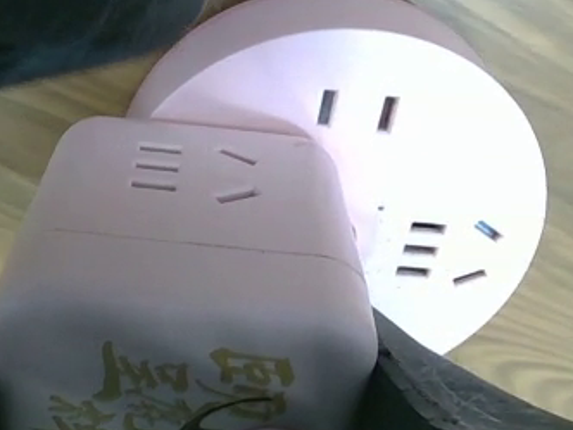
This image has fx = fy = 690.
Along the camera's viewing axis, the spot at (268, 189) is 12.0 cm out.
The spot at (216, 161) has a depth from the camera of 12.4 cm.
Between the spot at (69, 373) and the spot at (282, 139), the one closer to the camera is the spot at (69, 373).
In the depth comparison of the spot at (496, 271) and the spot at (378, 351), the closer one is the spot at (378, 351).
The camera is separated from the pink cube plug located at (182, 301) by 9.6 cm.
